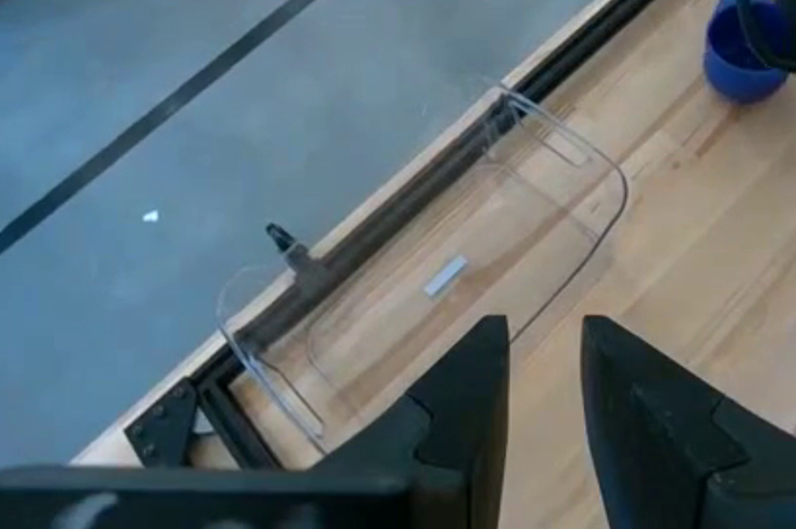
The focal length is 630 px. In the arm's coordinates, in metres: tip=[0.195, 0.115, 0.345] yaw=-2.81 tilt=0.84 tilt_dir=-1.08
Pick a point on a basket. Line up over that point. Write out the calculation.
Basket: at (450, 251)
Where the gripper would land: (607, 504)
Offset right in the image ≈ -0.111 m
Offset up in the image ≈ 0.195 m
Image right, in the arm's axes = (cos(yaw), sin(yaw)) = (cos(-2.81), sin(-2.81)) = (-0.946, -0.326)
Image up, in the arm's axes = (-sin(yaw), cos(yaw)) = (0.326, -0.946)
Move = offset right × image right + offset up × image up = -0.111 × (-0.946, -0.326) + 0.195 × (0.326, -0.946) = (0.169, -0.148) m
Goal = tip + move = (0.195, 0.115) + (0.169, -0.148) = (0.364, -0.033) m
Distance to move = √(0.169² + (-0.148)²) = 0.225 m
Lined up before moving (within 0.02 m)? 0.225 ≥ 0.02, so no
